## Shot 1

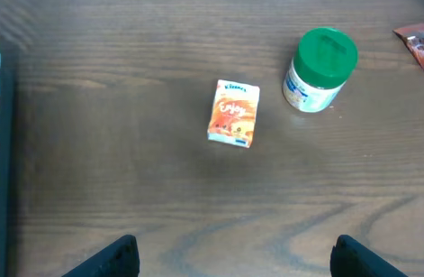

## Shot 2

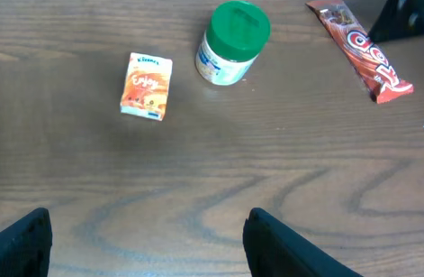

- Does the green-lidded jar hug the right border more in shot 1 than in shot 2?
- Yes
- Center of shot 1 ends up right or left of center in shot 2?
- Left
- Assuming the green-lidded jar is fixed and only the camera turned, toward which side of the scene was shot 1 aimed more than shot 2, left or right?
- Left
